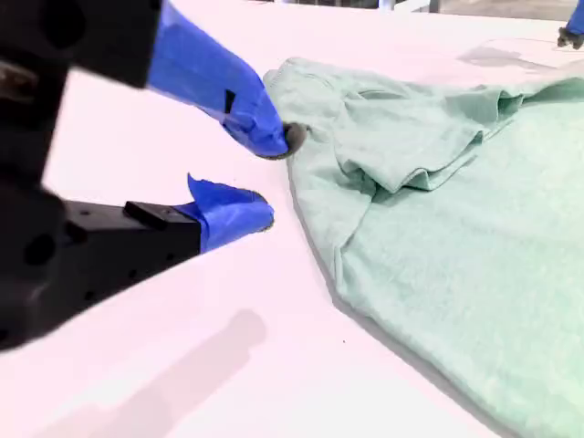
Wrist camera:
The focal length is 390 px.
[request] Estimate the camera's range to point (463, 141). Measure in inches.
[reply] 7.6
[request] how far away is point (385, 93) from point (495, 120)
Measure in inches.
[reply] 2.5
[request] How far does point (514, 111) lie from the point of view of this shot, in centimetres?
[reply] 21.6
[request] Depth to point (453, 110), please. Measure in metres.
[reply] 0.220
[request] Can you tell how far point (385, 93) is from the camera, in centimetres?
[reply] 23.7
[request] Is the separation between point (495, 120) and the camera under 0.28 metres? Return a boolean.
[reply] True
